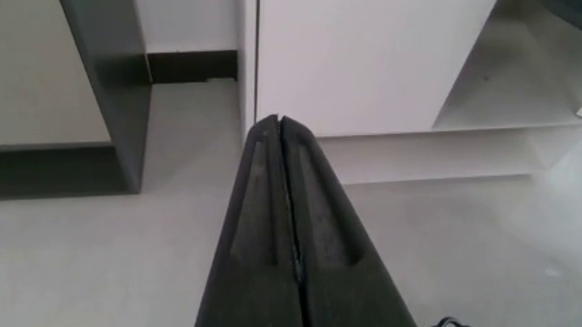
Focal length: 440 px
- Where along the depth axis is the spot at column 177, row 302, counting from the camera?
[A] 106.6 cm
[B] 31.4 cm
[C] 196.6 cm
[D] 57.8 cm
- [D] 57.8 cm
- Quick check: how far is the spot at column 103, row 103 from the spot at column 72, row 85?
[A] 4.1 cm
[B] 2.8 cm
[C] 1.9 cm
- [A] 4.1 cm
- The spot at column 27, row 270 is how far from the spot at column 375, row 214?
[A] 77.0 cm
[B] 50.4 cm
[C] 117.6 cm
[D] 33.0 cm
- [B] 50.4 cm
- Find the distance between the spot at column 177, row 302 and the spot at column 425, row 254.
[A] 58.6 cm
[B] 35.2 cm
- [B] 35.2 cm
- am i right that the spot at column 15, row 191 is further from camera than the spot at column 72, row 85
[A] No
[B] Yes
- [B] Yes
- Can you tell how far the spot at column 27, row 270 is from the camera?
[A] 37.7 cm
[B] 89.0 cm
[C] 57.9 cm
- [C] 57.9 cm
